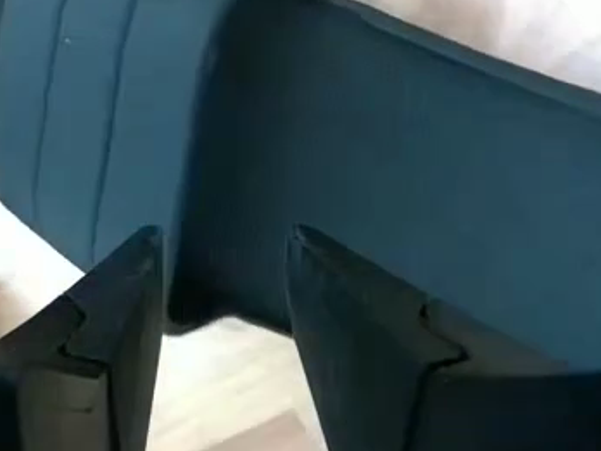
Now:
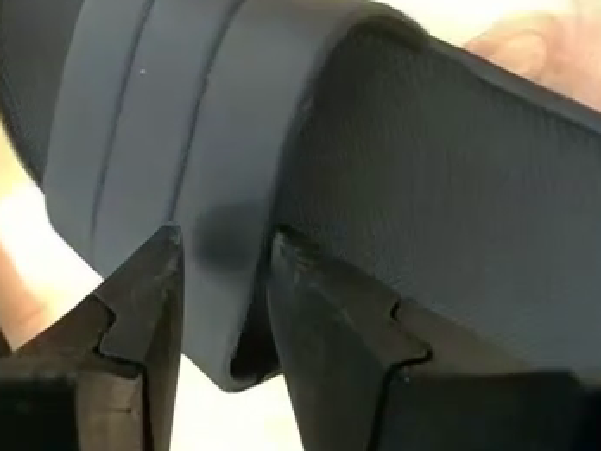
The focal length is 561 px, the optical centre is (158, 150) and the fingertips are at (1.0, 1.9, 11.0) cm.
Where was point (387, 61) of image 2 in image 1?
[289, 16]
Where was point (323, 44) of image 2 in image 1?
[222, 5]
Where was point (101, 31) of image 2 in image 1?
[27, 10]
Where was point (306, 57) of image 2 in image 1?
[207, 20]
